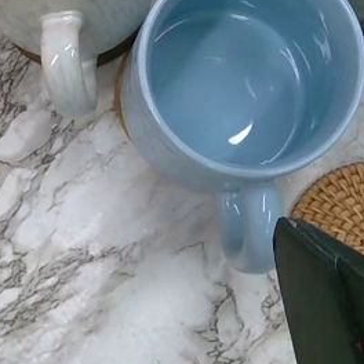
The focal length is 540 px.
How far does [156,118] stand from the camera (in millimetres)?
207

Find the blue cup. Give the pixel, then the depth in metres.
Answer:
(242, 81), 0.294 metres

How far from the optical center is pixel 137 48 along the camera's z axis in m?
0.213

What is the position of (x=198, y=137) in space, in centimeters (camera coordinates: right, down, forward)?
(0.8, -2.4, 29.3)

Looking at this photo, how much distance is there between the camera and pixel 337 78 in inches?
9.30

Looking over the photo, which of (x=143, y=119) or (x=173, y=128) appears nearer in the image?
(x=143, y=119)

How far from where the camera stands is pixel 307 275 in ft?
0.413

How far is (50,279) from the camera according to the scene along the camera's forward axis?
29.7cm

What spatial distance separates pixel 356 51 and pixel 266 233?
3.16 inches

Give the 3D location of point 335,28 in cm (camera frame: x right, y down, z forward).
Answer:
(6.3, -6.4, 22.6)

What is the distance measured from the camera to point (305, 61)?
0.273 meters

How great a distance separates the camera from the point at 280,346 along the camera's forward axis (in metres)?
0.293

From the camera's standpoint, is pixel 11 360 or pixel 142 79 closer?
pixel 142 79

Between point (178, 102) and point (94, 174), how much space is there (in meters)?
0.062

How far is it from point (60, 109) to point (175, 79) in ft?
0.255

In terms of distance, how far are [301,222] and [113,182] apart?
17.4cm

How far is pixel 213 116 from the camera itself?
29.4 cm

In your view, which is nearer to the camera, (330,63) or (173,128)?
(330,63)
